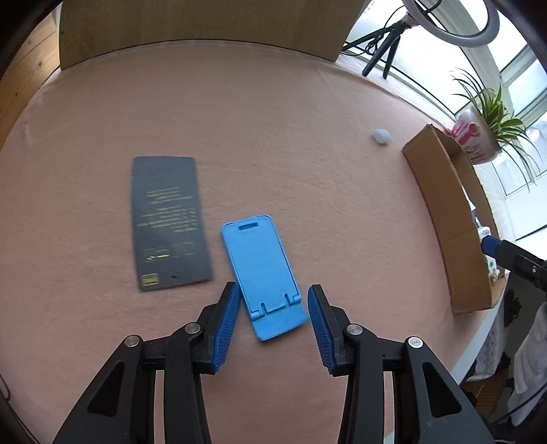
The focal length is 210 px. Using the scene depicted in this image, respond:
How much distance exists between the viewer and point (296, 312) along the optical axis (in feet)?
0.396

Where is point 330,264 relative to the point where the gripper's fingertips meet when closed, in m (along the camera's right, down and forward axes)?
(0.040, -0.010, 0.015)

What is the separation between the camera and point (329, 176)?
0.569 ft

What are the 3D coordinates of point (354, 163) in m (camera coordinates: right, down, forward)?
(0.079, -0.066, 0.192)

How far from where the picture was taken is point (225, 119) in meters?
0.161

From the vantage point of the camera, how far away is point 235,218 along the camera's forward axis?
13.5 centimetres

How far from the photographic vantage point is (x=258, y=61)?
21.8 centimetres

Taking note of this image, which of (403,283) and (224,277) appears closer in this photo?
(224,277)

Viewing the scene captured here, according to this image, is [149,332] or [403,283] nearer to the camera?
[149,332]

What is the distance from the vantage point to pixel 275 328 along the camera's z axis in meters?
0.115

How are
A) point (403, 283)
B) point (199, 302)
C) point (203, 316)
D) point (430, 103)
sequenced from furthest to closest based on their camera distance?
point (430, 103) → point (403, 283) → point (199, 302) → point (203, 316)

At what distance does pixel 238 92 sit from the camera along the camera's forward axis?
180 millimetres

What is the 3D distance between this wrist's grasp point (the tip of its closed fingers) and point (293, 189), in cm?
7.2

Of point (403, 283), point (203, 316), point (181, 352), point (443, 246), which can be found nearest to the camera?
point (181, 352)

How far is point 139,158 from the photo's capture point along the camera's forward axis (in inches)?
4.88

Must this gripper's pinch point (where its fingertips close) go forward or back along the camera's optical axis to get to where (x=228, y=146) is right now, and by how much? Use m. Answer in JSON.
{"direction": "forward", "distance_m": 0.022}

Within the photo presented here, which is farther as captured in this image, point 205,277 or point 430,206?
point 430,206

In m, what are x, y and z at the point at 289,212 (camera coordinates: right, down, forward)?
(0.010, -0.012, 0.149)

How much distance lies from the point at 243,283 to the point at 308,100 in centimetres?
21.1

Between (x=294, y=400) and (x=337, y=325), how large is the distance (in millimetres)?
83

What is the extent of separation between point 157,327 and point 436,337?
26.0 centimetres

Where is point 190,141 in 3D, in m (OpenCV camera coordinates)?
(-0.065, -0.069, 0.144)

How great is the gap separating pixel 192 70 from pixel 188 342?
0.848ft

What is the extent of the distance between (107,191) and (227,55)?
235 millimetres

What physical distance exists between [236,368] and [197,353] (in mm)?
58

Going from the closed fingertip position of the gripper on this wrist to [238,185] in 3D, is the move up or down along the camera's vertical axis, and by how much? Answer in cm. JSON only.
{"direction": "up", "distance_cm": 6.6}

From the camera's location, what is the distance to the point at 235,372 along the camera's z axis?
102 millimetres
